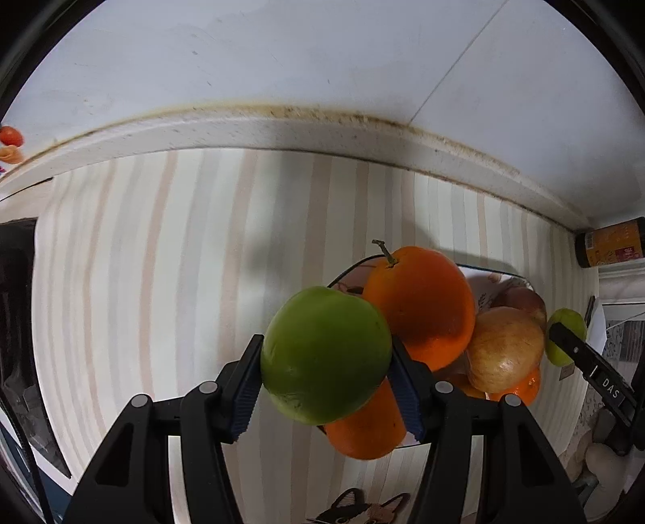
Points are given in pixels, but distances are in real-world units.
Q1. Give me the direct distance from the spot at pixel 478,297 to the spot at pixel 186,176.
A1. About 0.293 m.

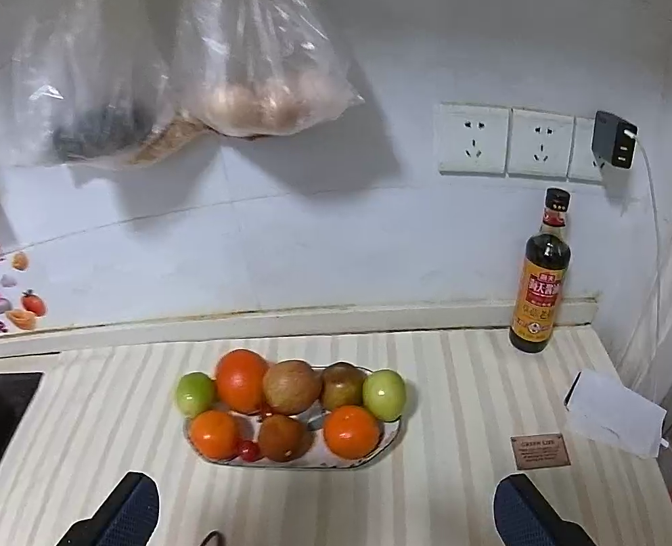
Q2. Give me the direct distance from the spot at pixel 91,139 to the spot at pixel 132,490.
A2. About 0.400 m.

